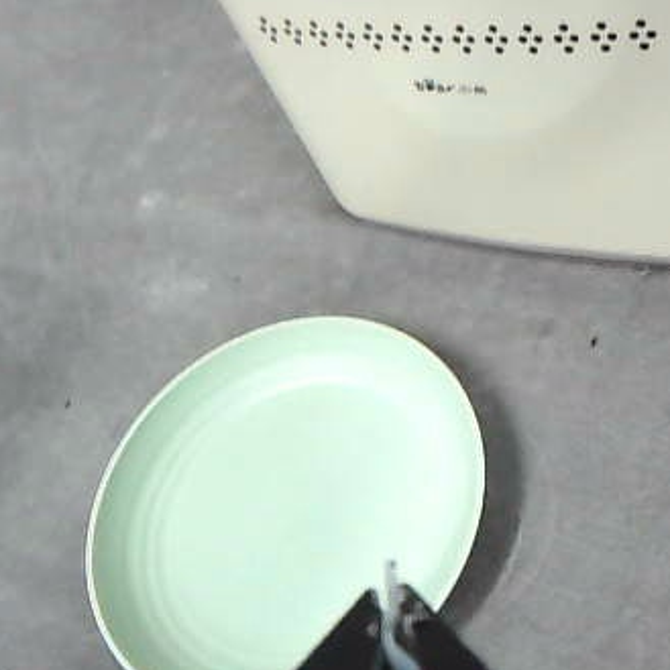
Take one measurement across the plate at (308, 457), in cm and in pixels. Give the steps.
Physical span ≈ 19.6 cm
Edges: (94, 608), (466, 401)
Apparent span = √((466 − 94)² + (608 − 401)²) = 426 px
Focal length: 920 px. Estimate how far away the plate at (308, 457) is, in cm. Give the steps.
Distance from the camera = focal length × physical span / apparent span = 920 × 19.6 / 426 = 42.3 cm
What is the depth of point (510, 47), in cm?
33.4
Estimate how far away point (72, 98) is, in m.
0.670
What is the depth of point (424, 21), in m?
0.338
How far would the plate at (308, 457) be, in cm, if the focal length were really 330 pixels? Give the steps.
Distance from the camera = focal length × physical span / apparent span = 330 × 19.6 / 426 = 15.2 cm
